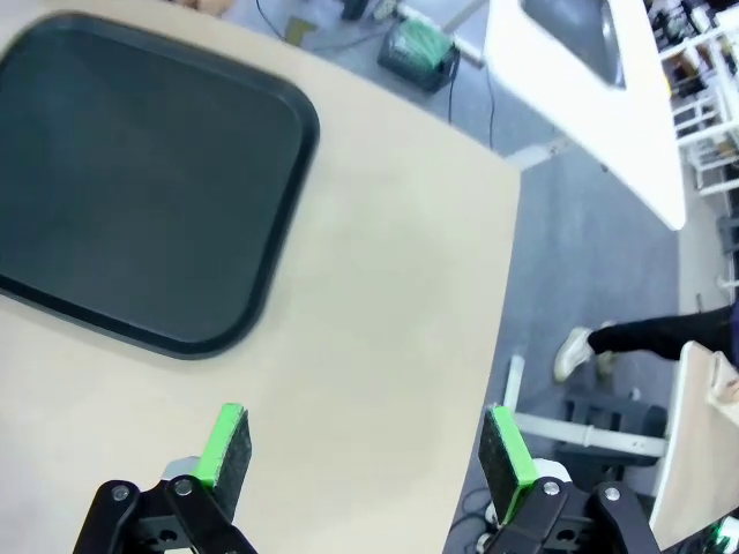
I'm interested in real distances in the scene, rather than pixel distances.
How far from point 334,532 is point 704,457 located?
1269 millimetres

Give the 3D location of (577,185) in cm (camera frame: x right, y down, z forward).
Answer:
(98.3, -48.1, 177.6)

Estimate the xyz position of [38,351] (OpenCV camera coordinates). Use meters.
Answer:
(-0.265, 0.052, 0.254)

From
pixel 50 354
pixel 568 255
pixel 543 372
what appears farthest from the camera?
pixel 568 255

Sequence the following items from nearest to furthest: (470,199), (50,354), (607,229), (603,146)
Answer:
(50,354)
(470,199)
(603,146)
(607,229)

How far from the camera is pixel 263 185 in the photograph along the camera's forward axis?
0.348 metres

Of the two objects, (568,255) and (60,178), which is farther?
(568,255)

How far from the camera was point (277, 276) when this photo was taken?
1.140ft

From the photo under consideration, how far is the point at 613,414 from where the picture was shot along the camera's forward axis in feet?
4.986

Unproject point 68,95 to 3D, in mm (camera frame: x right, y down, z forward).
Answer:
(-273, -173, 276)

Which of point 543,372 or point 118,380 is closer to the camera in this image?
point 118,380

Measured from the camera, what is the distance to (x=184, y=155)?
0.321 m

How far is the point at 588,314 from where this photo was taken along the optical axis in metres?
1.704

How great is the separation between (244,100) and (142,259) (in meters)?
0.171

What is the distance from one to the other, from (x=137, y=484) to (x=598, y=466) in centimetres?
201.0

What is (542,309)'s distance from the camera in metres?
1.577

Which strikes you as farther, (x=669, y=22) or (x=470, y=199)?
(x=669, y=22)

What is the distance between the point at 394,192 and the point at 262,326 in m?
0.183

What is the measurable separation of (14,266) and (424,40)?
1582 mm

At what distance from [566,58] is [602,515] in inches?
29.01

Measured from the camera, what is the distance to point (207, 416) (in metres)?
0.308

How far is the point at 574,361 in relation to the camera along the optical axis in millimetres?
1570

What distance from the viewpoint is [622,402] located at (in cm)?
140.3
